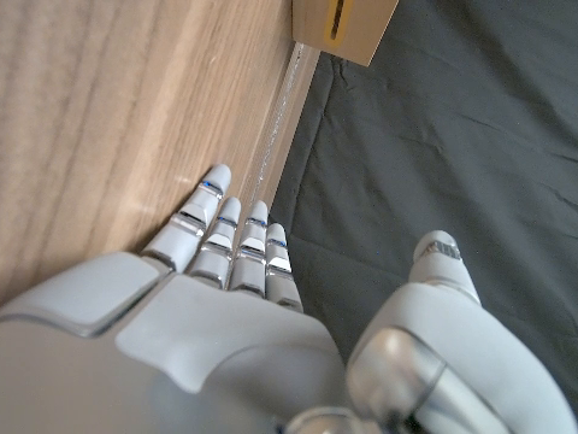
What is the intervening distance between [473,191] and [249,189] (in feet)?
1.916

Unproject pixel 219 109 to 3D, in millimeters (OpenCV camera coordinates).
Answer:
(-42, -60, 164)

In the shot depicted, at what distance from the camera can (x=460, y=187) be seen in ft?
2.122

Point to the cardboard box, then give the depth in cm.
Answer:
(344,23), 25.7 cm

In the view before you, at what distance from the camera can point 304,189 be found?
2.100 feet

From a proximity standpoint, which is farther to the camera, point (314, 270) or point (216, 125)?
point (314, 270)

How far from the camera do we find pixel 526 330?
62.2 centimetres

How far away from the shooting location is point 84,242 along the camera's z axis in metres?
0.089

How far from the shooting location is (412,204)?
64.2 centimetres

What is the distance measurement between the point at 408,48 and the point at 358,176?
0.318m

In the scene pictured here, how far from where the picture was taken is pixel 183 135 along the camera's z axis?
13.1cm

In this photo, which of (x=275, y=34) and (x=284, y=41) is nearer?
(x=275, y=34)

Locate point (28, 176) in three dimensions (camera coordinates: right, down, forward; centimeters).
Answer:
(-6.4, -0.9, 6.4)

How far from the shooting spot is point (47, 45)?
2.40 inches

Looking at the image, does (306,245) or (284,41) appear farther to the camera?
(306,245)

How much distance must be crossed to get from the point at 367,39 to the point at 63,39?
0.268m

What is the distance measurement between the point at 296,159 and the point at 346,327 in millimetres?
381

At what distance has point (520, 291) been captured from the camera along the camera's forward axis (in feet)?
2.064
